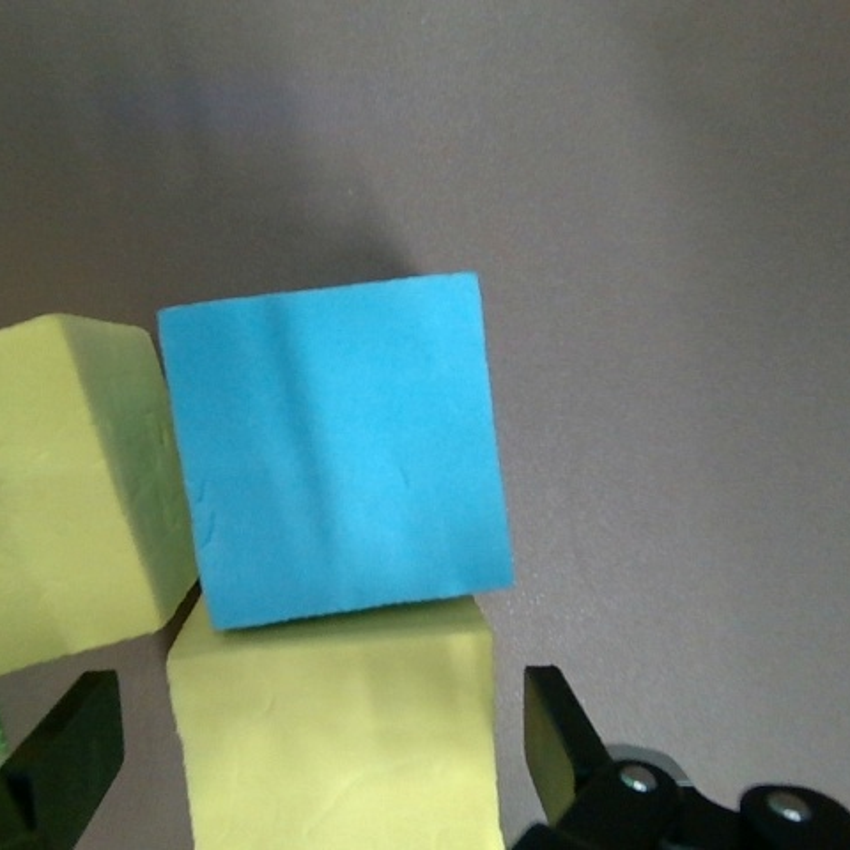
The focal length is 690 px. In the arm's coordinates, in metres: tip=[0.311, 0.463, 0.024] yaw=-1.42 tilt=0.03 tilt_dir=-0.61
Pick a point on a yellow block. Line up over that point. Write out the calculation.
Yellow block: at (339, 734)
Spot straight below the gripper: (323, 677)
Gap right in the image ≈ 0.005 m
Gap up in the image ≈ 0.003 m
Image right, in the arm's axes = (cos(yaw), sin(yaw)) = (cos(-1.42), sin(-1.42)) = (0.150, -0.989)
Image up, in the arm's axes = (-sin(yaw), cos(yaw)) = (0.989, 0.150)
Move = gap right × image right + gap up × image up = 0.005 × (0.150, -0.989) + 0.003 × (0.989, 0.150) = (0.004, -0.004) m
Goal = tip + move = (0.311, 0.463) + (0.004, -0.004) = (0.315, 0.459) m
Length of the move = √(0.004² + (-0.004)²) = 0.006 m
Lined up to begin with (within 0.02 m)? 0.006 < 0.02, so yes
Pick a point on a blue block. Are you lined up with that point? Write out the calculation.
Blue block: at (335, 424)
Spot straight below the gripper: (323, 677)
Gap right in the image ≈ 0.005 m
Gap up in the image ≈ 0.063 m
Image right, in the arm's axes = (cos(yaw), sin(yaw)) = (cos(-1.42), sin(-1.42)) = (0.150, -0.989)
Image up, in the arm's axes = (-sin(yaw), cos(yaw)) = (0.989, 0.150)
Move = gap right × image right + gap up × image up = 0.005 × (0.150, -0.989) + 0.063 × (0.989, 0.150) = (0.063, 0.005) m
Goal = tip + move = (0.311, 0.463) + (0.063, 0.005) = (0.374, 0.468) m
Length of the move = √(0.063² + 0.005²) = 0.063 m
Lined up (within 0.02 m)? 0.063 ≥ 0.02, so no
